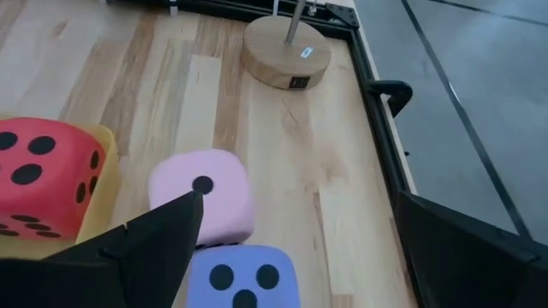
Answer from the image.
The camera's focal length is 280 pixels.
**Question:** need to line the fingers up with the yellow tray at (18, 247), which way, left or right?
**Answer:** Left

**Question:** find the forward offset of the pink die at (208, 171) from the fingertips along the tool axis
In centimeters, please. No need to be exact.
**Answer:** 12 cm

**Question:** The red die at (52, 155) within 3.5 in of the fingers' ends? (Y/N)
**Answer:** N

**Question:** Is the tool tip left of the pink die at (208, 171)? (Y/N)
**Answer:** N

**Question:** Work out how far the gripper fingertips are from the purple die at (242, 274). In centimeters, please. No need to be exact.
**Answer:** 11 cm

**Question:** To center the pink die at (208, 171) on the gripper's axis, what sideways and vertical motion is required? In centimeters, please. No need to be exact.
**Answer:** 7 cm left and 4 cm down

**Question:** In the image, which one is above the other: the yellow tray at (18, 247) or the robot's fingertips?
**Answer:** The robot's fingertips

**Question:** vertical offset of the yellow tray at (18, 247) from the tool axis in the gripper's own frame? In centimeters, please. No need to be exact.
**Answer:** 10 cm down

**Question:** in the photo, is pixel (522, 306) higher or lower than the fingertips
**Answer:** Lower

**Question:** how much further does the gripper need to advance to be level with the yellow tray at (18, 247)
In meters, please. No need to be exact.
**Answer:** 0.10 m

